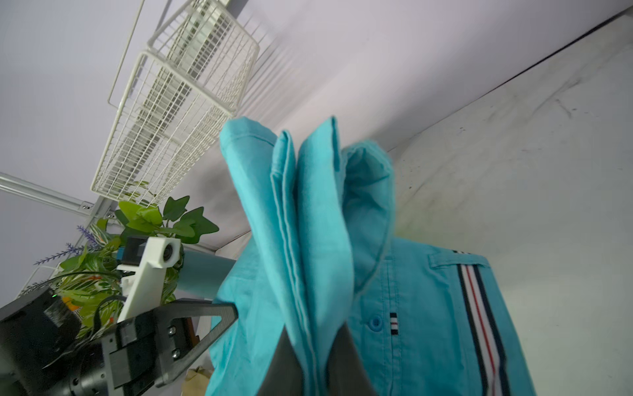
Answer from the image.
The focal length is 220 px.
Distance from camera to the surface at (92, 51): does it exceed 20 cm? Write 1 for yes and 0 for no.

1

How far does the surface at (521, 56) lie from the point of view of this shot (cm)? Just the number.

33.6

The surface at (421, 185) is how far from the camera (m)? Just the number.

0.398

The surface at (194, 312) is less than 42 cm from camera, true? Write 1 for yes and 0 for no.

1

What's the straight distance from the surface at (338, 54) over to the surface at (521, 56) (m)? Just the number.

0.279

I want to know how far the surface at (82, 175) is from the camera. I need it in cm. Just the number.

55.9

